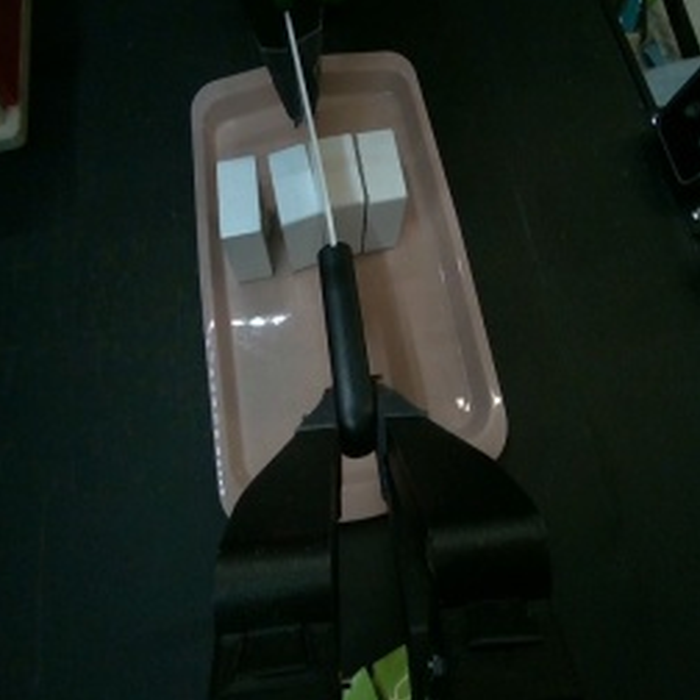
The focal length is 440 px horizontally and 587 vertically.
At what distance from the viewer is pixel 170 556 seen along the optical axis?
0.206m

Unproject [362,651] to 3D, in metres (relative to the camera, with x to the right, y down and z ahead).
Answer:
(0.006, 0.104, 0.199)

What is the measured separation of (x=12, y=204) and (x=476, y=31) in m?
0.299

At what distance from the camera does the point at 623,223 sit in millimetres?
261

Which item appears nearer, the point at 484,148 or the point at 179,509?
the point at 179,509

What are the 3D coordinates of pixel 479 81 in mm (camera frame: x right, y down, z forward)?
(84, -131, 282)

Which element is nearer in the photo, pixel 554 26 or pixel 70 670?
pixel 70 670

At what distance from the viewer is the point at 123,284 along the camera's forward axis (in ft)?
0.783

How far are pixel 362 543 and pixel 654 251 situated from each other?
215 millimetres

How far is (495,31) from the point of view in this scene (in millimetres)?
293

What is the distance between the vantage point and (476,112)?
27.6cm

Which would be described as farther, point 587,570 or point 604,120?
point 604,120

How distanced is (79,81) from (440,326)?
249 millimetres

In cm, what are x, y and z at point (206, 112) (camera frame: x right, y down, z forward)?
(-8.5, -10.6, 25.7)

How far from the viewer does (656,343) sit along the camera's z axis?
243 millimetres

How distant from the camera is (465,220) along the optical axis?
257 millimetres

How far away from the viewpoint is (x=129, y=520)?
0.209 meters

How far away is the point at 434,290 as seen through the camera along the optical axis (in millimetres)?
244

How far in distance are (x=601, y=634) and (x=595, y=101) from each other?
0.241 metres

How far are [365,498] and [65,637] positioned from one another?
14.5 centimetres

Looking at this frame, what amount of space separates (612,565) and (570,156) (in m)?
0.181
